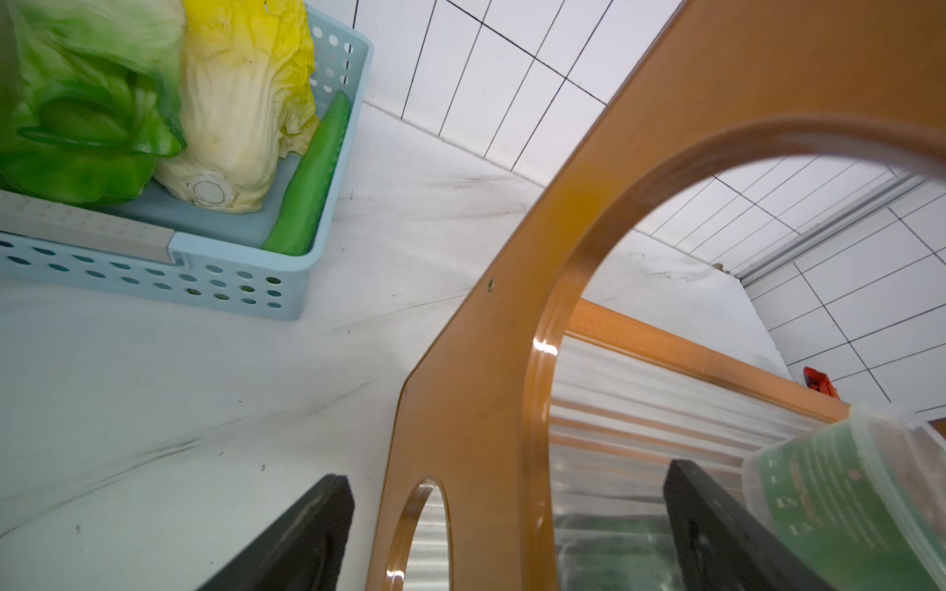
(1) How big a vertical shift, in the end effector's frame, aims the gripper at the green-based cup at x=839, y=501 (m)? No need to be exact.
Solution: Approximately 0.04 m down.
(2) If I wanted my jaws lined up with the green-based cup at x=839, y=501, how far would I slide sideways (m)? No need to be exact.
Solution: 0.14 m right or so.
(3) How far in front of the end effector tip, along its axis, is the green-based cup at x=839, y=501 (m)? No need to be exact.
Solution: Still 0.02 m.
